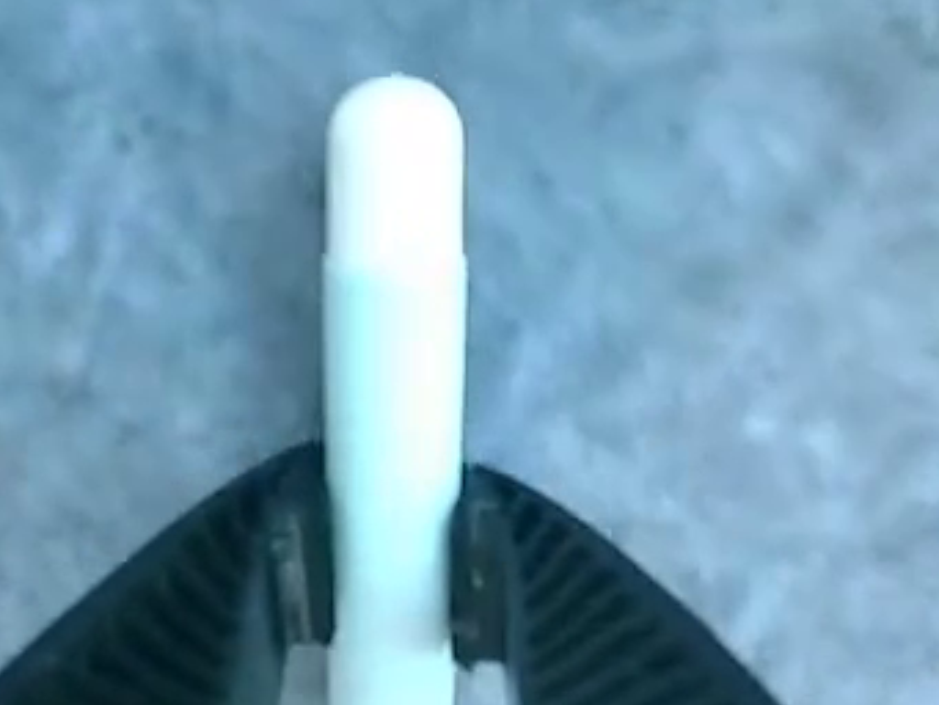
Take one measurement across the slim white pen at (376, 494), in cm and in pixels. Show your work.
Real size ~ 1.1 cm
Edge pixels: (331, 494), (455, 494)
Apparent size = 455 - 331 = 124 px
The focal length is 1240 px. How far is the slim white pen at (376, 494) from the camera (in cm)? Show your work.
Depth = focal length * real size / apparent size = 1240 * 1.1 / 124 = 11.0 cm
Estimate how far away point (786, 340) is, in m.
0.115
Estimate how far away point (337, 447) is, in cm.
11.3
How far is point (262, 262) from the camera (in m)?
0.114
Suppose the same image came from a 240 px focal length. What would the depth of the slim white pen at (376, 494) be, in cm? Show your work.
Depth = focal length * real size / apparent size = 240 * 1.1 / 124 = 2.1 cm
